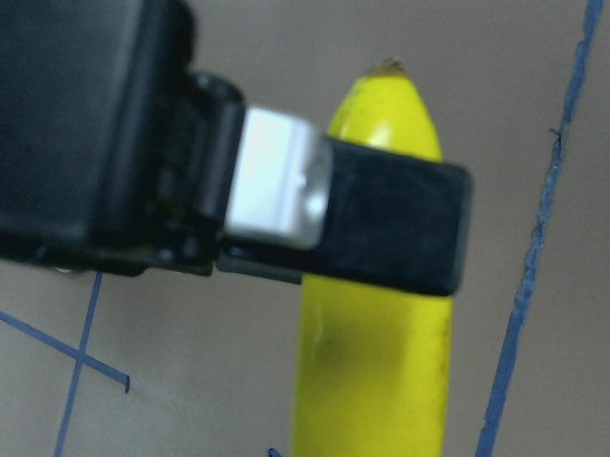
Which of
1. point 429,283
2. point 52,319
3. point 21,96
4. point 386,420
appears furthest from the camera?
point 52,319

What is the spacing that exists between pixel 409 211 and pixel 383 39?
1.177 ft

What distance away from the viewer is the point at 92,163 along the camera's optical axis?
0.063 m

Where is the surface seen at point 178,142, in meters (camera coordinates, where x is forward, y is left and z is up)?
(0.074, 0.018, 0.012)

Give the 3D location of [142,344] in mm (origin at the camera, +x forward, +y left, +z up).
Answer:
(500, 157, -113)

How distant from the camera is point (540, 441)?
328 mm

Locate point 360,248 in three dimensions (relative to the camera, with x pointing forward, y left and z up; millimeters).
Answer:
(83, -9, -3)

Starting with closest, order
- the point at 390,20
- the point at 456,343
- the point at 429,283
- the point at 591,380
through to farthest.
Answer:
the point at 429,283 < the point at 591,380 < the point at 456,343 < the point at 390,20

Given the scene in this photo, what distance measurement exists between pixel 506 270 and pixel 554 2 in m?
0.185

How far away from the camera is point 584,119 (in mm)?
333

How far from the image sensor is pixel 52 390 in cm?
55.3

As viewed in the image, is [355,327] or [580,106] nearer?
[355,327]

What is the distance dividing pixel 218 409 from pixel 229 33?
343 mm

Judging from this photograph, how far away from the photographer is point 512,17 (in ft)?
1.187

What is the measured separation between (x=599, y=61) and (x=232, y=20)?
0.313 metres

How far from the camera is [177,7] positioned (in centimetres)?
6.4

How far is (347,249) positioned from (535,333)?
298mm

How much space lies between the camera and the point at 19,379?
0.581 meters

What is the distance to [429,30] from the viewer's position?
0.390 m

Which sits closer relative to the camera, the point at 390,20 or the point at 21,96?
the point at 21,96

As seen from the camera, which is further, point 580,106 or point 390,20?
point 390,20

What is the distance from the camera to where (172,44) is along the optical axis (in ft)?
0.219

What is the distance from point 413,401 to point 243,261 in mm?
56
